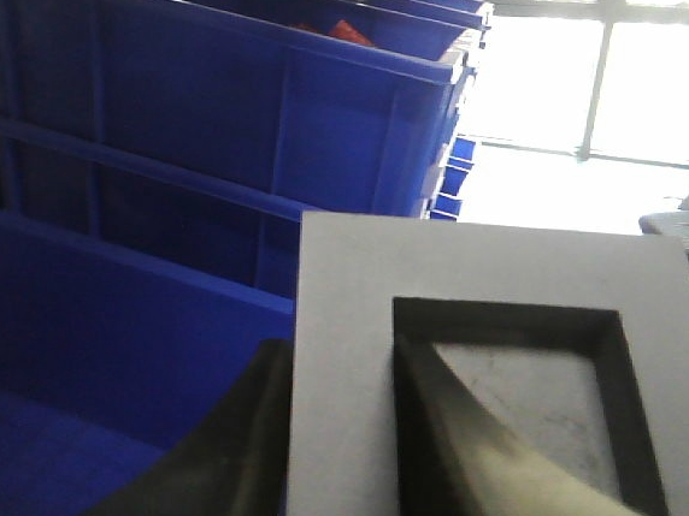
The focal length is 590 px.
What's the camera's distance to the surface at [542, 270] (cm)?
13.5 centimetres

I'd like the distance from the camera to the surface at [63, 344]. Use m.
0.487 metres

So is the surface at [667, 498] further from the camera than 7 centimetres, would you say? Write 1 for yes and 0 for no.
1

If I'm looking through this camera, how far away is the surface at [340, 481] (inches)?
4.3 inches

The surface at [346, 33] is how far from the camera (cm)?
60.6 centimetres

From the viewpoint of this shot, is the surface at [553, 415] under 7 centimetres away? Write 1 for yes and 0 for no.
0

